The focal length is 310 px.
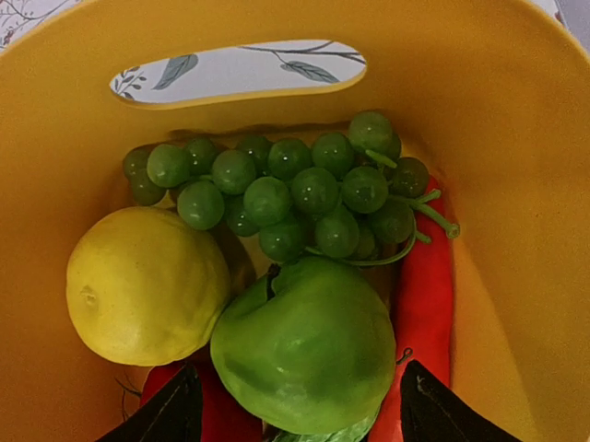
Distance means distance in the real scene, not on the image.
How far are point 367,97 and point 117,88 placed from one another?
0.157 m

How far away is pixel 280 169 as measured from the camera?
0.412ft

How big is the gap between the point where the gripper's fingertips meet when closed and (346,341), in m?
0.020

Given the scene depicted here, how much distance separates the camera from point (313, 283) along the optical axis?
0.355ft

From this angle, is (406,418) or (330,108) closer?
(406,418)

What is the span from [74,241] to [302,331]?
4.60 inches

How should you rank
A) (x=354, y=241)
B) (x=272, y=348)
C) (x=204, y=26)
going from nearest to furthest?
1. (x=204, y=26)
2. (x=272, y=348)
3. (x=354, y=241)

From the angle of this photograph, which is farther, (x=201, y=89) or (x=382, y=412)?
(x=201, y=89)

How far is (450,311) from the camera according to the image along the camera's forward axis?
139 millimetres

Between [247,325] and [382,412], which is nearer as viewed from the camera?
[247,325]

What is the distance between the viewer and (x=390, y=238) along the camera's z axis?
129mm

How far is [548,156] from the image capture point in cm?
6.7

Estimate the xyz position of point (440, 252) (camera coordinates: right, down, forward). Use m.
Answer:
(0.068, 0.016, 0.139)

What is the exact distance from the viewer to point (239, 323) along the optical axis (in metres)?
0.111

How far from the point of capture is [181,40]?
6.9 cm

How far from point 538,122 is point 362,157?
69mm

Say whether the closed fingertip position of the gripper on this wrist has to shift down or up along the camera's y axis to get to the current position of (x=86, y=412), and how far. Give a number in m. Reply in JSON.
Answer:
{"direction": "down", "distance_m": 0.047}

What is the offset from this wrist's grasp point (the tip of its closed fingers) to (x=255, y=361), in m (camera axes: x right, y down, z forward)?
(-0.015, -0.004, 0.005)

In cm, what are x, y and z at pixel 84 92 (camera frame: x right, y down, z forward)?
(-6.8, -4.1, 8.0)

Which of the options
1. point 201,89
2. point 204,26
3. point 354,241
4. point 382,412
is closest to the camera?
point 204,26

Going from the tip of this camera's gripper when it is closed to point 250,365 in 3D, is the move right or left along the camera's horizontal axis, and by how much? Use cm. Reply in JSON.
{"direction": "left", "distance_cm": 1.7}

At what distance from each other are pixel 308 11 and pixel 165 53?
40 mm

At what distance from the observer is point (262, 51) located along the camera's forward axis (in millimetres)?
161

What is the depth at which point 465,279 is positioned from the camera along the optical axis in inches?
5.35

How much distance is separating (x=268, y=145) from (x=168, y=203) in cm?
5.5

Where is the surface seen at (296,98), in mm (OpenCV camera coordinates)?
(0, -43, 106)

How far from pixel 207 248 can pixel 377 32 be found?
0.104m
